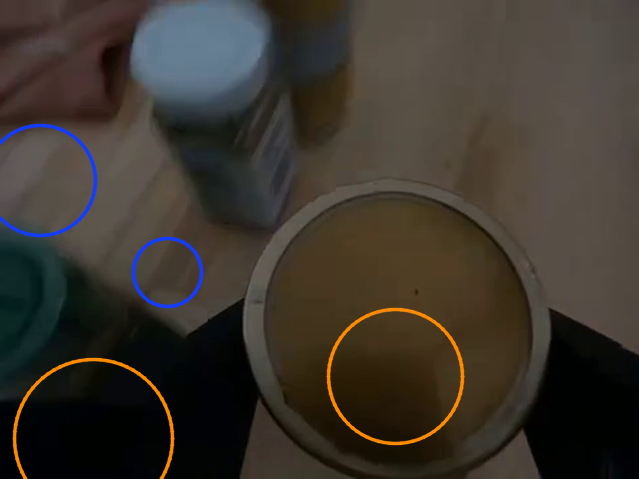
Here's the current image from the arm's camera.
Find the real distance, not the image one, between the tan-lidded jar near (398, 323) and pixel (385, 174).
In the real scene, the tan-lidded jar near (398, 323) and pixel (385, 174) are separated by 176 millimetres, point to point.
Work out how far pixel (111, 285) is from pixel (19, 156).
The actual distance between pixel (111, 285) and pixel (19, 156) is close to 106 millimetres.
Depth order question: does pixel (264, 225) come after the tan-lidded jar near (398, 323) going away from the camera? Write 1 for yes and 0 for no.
1
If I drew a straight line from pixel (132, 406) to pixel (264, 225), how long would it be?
The direct distance between pixel (132, 406) and pixel (264, 225) works out to 177 millimetres.
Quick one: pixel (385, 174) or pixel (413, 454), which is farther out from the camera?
In terms of distance to the camera, between pixel (413, 454) and pixel (385, 174) the larger belongs to pixel (385, 174).
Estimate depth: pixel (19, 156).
The estimated depth of pixel (19, 156) from the camera is 260 millimetres.
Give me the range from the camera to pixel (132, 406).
Pixel (132, 406) appears at a camera distance of 52 millimetres.
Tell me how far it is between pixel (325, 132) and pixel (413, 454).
The real-world distance between pixel (325, 132) and pixel (413, 454) is approximately 205 millimetres.
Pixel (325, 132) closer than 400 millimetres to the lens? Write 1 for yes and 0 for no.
1
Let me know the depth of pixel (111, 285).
The range from the camera to pixel (111, 285) is 227 millimetres.
